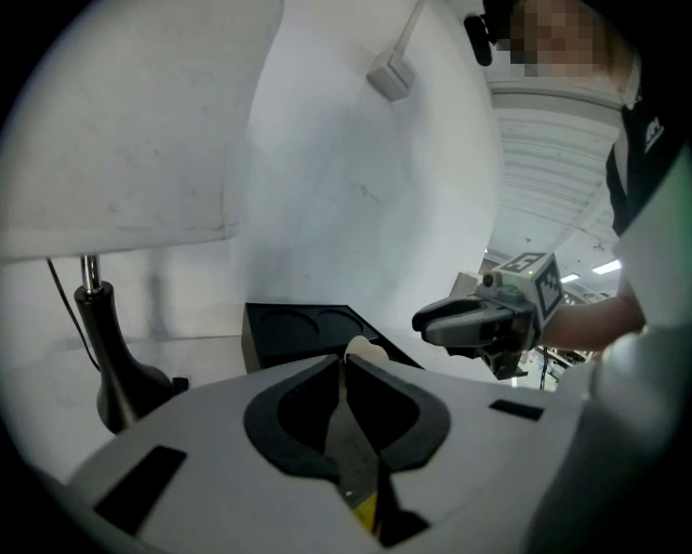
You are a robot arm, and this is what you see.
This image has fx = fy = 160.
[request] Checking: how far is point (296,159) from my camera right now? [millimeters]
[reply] 208 mm
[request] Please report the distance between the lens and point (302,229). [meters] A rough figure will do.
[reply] 0.26 m
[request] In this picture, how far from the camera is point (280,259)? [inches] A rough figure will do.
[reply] 10 in
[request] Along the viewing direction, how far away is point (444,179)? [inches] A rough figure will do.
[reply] 18 in
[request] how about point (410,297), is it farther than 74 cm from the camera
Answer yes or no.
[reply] no
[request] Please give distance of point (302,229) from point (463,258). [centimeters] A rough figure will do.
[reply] 104 cm
